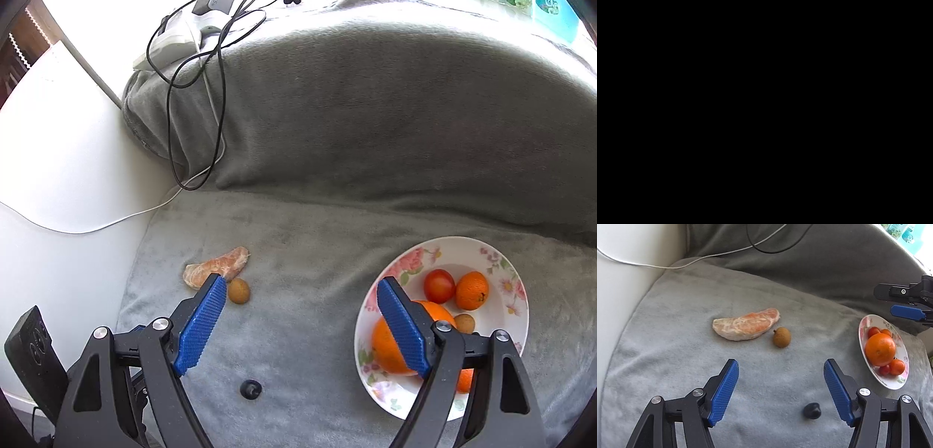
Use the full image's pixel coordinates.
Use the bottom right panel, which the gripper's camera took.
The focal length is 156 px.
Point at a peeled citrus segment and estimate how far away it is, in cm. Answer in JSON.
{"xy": [746, 324], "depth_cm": 21.3}
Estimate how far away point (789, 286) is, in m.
0.344
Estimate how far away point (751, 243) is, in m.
0.287
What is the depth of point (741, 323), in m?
0.213
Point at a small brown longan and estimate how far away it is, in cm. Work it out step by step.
Location: (781, 336)
Endpoints: (781, 326), (781, 348)
Size in the image = 348 - 326 = 22 px
Physical size ≈ 3.2 cm
Depth = focal length × physical size / size in the image = 156 × 3.2 / 22 = 22.7 cm
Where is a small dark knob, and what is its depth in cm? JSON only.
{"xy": [811, 410], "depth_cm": 17.7}
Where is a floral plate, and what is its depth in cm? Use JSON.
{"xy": [902, 355], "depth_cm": 28.9}
